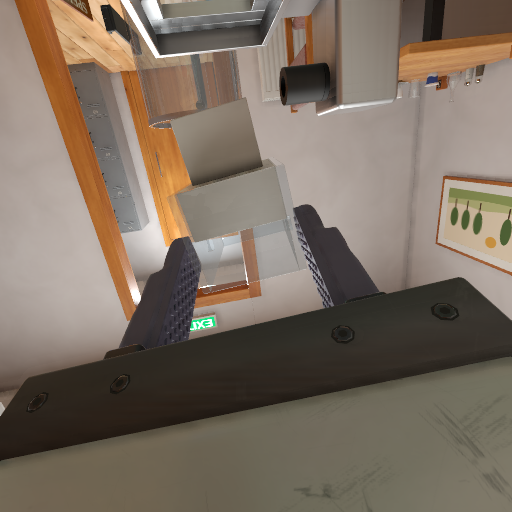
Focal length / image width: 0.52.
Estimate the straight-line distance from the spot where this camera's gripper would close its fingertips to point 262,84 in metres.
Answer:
1.965

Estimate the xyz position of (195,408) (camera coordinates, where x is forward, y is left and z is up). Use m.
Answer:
(0.053, 0.012, -0.029)

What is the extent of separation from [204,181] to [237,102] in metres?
0.040

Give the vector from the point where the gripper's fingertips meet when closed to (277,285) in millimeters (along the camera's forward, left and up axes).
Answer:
(2263, -192, -265)

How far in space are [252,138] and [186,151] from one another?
3.3cm

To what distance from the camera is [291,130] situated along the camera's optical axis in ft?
6.541

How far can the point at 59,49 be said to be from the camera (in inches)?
68.68

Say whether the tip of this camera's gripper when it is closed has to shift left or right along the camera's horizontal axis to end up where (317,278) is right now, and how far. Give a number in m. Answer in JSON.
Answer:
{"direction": "right", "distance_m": 0.029}

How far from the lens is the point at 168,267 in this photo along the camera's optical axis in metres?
0.125

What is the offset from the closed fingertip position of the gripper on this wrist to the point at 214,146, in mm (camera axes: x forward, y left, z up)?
(-14, 14, 44)

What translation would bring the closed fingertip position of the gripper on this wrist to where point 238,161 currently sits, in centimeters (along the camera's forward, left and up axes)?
(-1.2, 0.3, 3.7)

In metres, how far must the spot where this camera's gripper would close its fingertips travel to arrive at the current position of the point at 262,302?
2.339

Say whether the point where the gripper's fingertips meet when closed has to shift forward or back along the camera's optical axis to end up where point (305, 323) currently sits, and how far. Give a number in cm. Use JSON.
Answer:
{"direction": "back", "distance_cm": 8.9}

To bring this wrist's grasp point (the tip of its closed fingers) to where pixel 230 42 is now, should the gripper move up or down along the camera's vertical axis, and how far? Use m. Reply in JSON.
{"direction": "up", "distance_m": 0.110}

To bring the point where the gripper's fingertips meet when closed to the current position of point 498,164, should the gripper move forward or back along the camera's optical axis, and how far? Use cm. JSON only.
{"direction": "forward", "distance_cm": 141.2}

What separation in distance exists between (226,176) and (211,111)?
0.030 meters

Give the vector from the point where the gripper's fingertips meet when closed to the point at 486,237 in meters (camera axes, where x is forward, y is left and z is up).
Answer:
(1.532, -1.395, 0.101)

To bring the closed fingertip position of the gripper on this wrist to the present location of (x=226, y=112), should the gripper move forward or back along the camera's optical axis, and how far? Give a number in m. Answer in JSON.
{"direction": "back", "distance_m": 0.020}

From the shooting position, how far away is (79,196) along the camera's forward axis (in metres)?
1.943

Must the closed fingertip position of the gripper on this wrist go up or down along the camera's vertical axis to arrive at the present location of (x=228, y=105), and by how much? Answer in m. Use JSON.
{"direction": "up", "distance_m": 0.061}
